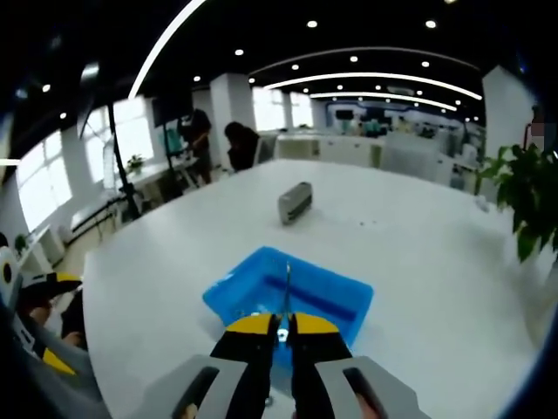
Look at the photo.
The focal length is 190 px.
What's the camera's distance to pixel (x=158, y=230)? Approximately 0.46 meters.
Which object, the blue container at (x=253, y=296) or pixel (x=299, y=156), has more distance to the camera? Pixel (x=299, y=156) lies farther out.
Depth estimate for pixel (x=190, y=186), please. 2.10 meters or so.
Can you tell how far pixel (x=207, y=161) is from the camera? Depth: 2.33 meters.
